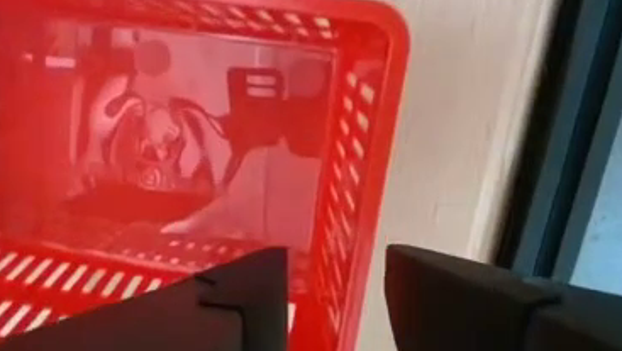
Question: What is the depth separation between pixel (166,311) and pixel (14,22), the farther of the two? [cm] A rough figure will do. Spell it out.
Answer: eleven centimetres

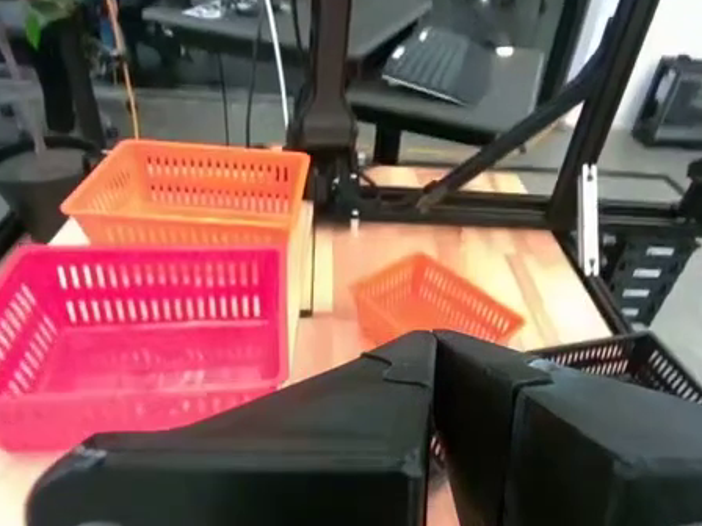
Question: What is the depth separation between pixel (422,27) and pixel (235,82), the farther of the two? [cm] A rough figure will do. Spell it out.
Answer: one hundred sixty-four centimetres

